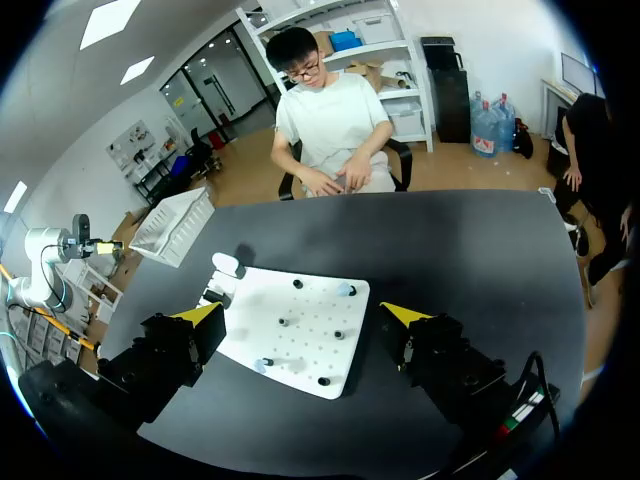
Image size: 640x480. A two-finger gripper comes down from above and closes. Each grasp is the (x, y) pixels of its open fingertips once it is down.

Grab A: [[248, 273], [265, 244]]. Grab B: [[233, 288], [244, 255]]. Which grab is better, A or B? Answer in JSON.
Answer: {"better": "B", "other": "slips"}

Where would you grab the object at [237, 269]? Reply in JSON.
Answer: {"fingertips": [[219, 285], [241, 253]]}

